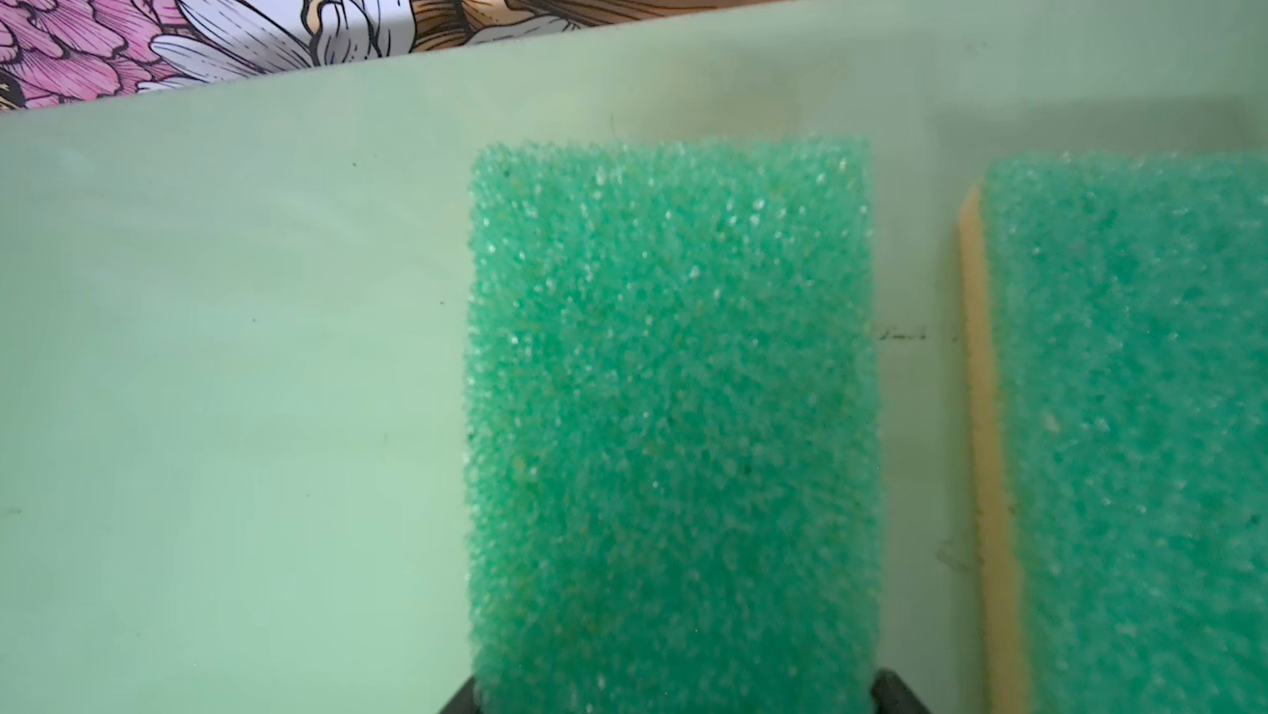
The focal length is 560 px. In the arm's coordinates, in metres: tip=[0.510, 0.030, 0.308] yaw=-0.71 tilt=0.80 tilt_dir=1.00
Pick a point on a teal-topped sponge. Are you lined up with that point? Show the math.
Teal-topped sponge: at (1241, 532)
Spot straight below the gripper: (689, 683)
Gap right in the image ≈ 0.093 m
Gap up in the image ≈ 0.026 m
Image right, in the arm's axes = (cos(yaw), sin(yaw)) = (cos(-0.71), sin(-0.71)) = (0.758, -0.652)
Image up, in the arm's axes = (-sin(yaw), cos(yaw)) = (0.652, 0.758)
Move = gap right × image right + gap up × image up = 0.093 × (0.758, -0.652) + 0.026 × (0.652, 0.758) = (0.087, -0.041) m
Target = tip + move = (0.510, 0.030) + (0.087, -0.041) = (0.597, -0.011) m
Distance to move = √(0.087² + (-0.041)²) = 0.096 m
Lined up (within 0.02 m)? 0.096 ≥ 0.02, so no
